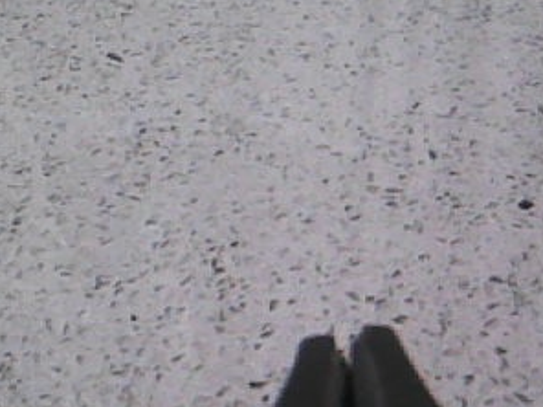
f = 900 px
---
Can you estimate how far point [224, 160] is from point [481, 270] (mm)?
They're about 71 mm apart.
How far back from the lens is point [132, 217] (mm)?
The camera is 210 mm from point [132, 217].
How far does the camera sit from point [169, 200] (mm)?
213 mm or so.
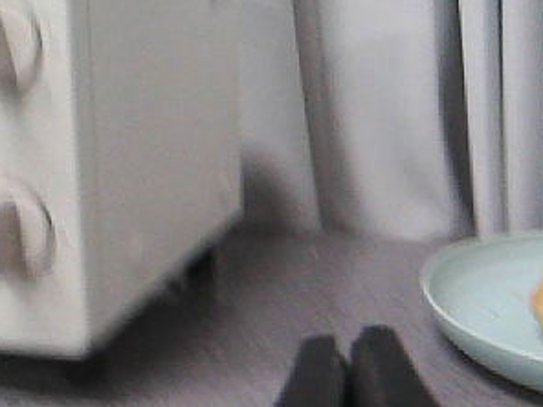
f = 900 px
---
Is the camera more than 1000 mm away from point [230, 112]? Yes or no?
no
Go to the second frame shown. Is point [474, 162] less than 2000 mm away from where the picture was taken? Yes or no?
yes
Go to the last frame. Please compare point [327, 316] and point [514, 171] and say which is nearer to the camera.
point [327, 316]
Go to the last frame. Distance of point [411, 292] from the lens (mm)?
Roughly 531 mm from the viewpoint.
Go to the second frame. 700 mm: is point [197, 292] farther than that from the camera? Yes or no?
no
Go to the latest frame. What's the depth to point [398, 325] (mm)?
Looks like 485 mm.
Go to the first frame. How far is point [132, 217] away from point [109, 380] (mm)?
Roughly 46 mm.
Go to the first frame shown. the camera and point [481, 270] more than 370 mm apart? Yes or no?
no
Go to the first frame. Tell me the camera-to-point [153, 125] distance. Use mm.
Roughly 238 mm from the viewpoint.
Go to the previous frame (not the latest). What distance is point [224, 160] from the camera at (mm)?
I'd estimate 223 mm.
